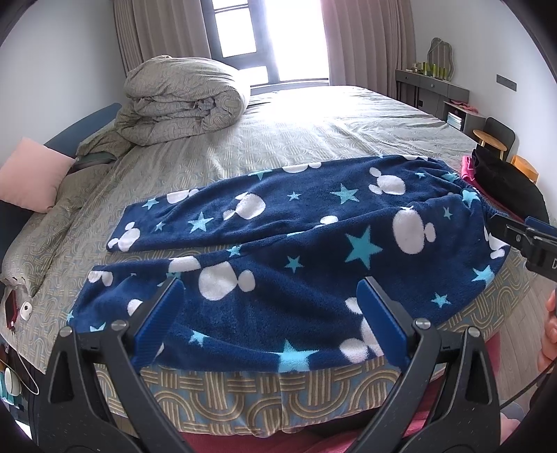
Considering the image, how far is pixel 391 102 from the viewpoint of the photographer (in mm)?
942

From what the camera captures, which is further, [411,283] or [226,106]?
[226,106]

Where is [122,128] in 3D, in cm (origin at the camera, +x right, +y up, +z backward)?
(-79.9, 50.7, -87.1)

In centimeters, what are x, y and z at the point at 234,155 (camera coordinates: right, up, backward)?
(-10.6, 19.8, -61.0)

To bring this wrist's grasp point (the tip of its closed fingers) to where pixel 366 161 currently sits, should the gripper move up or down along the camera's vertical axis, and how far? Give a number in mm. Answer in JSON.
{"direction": "up", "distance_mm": 179}

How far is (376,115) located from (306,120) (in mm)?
321

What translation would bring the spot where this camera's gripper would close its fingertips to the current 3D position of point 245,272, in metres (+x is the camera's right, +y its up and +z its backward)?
(-0.033, -0.030, -0.147)

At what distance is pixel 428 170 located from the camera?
392 mm

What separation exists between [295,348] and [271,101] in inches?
50.73

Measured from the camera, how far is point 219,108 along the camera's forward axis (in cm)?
82.4

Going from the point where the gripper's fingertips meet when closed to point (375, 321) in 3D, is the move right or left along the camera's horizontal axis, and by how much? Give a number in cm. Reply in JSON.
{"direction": "right", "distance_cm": 5.2}

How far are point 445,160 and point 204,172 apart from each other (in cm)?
69.8

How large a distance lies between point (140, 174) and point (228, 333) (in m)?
0.69

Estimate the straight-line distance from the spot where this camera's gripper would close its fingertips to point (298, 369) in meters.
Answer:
0.12

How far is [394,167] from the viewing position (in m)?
0.42

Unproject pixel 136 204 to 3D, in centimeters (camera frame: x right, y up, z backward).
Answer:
(-35.1, 4.9, -48.4)

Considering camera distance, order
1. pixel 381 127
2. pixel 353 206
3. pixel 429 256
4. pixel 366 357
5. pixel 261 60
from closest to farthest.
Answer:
pixel 366 357
pixel 429 256
pixel 353 206
pixel 381 127
pixel 261 60

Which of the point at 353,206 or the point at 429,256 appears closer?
the point at 429,256

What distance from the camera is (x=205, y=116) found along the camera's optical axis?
0.85 meters

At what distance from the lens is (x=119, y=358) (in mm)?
50

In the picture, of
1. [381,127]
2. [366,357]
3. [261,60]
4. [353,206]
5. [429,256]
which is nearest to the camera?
[366,357]

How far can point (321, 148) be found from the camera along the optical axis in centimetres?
56.1

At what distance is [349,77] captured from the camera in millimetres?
1966

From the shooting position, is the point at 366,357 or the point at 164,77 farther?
the point at 164,77

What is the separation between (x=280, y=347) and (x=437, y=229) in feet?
0.95

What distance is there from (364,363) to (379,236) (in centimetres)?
16.6

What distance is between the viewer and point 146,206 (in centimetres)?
46.8
